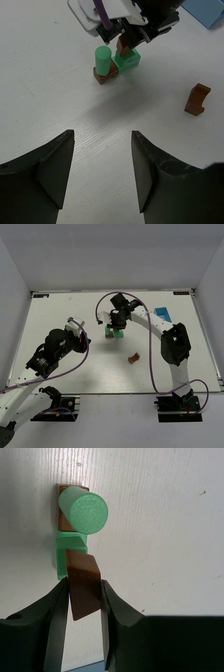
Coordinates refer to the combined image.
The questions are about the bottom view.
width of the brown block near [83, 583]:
2.4 centimetres
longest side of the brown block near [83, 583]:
5.1 centimetres
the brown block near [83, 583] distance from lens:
13.4 centimetres
